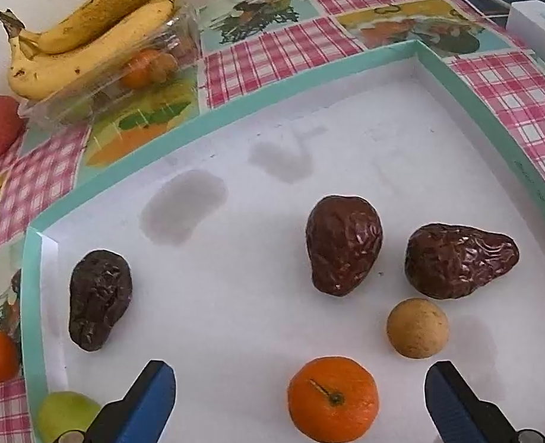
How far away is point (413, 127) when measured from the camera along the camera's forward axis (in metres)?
0.205

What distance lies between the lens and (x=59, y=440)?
0.064 metres

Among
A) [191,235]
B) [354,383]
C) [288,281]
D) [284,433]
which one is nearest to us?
[354,383]

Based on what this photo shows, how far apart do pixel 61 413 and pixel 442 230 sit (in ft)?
0.664

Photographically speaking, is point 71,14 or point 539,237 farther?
point 71,14

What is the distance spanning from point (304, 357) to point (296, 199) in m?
0.086

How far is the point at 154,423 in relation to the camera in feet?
0.291

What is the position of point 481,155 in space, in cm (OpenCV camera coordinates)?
(11.9, -4.1, 18.3)

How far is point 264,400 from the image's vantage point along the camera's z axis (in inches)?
6.13

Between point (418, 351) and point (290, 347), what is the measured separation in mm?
61

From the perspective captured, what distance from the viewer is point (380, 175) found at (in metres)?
0.196

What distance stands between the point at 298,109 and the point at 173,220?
0.105 m

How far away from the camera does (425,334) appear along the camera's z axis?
0.131 metres

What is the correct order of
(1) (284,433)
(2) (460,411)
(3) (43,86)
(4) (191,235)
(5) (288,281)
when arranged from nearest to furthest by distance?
(2) (460,411) < (1) (284,433) < (5) (288,281) < (4) (191,235) < (3) (43,86)

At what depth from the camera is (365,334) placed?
158 millimetres

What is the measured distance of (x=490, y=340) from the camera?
0.140 meters

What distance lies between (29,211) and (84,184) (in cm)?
11.2

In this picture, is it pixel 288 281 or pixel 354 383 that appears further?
pixel 288 281

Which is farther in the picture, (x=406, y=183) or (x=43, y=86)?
(x=43, y=86)

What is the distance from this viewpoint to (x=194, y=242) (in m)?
0.207

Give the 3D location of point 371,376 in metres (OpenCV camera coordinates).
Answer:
(0.040, 0.062, 0.134)

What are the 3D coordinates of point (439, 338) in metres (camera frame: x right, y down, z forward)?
(0.067, 0.046, 0.130)

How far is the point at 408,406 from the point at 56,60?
0.385 m
